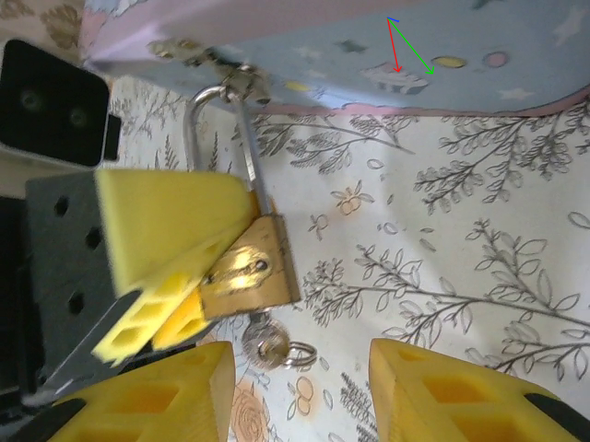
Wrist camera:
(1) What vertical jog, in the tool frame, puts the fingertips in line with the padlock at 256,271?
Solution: up by 1.8 centimeters
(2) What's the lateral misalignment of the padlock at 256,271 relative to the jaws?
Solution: left by 1.2 centimeters
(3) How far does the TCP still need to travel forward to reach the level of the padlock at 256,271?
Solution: 1.3 centimeters
